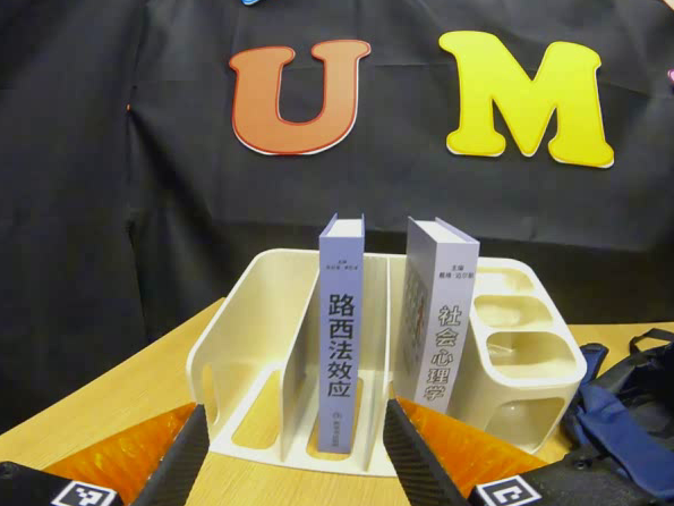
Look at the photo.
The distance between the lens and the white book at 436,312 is 265mm.
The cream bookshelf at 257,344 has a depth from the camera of 431mm.
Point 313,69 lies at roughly 644mm from the camera.
